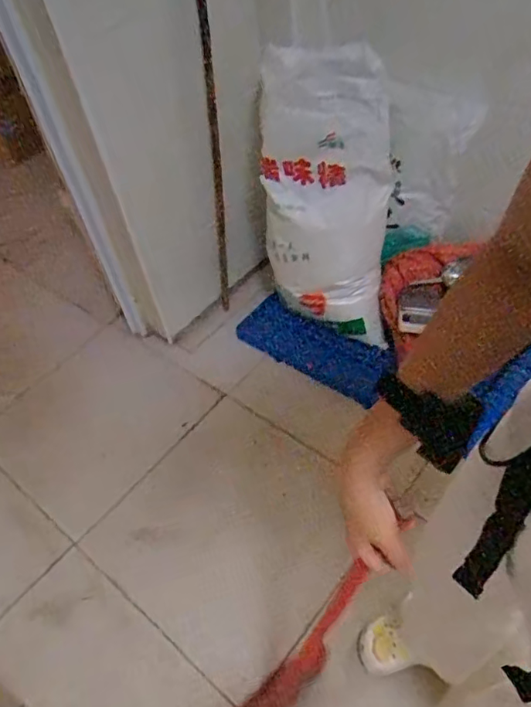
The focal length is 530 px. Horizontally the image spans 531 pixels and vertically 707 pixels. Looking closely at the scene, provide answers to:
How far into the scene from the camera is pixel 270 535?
1450 millimetres

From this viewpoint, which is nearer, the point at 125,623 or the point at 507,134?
the point at 125,623

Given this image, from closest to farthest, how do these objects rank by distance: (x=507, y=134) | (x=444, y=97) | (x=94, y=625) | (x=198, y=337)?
1. (x=94, y=625)
2. (x=444, y=97)
3. (x=507, y=134)
4. (x=198, y=337)

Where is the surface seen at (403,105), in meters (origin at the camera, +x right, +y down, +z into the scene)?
(0.335, -0.606, 1.335)

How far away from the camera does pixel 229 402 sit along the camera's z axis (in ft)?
5.57

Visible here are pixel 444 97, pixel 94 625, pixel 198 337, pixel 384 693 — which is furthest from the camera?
pixel 198 337

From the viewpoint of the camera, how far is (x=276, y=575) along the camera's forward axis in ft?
4.57

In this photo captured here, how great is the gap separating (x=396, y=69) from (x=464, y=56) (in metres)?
0.21

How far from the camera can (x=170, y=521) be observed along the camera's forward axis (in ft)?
4.83

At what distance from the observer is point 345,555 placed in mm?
1434

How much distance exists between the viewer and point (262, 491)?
1520 mm

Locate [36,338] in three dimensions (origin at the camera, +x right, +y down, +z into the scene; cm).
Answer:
(-75.2, -4.9, 171.3)

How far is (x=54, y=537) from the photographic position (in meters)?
1.47

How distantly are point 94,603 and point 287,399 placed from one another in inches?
31.07

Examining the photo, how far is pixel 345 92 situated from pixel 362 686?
1.29m

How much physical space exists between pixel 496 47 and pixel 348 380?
953 mm

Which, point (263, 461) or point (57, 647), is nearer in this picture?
point (57, 647)

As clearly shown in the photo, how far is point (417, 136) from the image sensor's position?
143.5 cm

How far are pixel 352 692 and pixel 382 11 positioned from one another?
1.46 metres

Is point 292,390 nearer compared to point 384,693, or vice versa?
point 384,693

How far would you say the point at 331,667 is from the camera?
1.15m

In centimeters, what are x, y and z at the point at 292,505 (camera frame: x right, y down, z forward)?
(7.5, 43.3, 149.0)

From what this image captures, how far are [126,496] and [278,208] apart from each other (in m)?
0.95
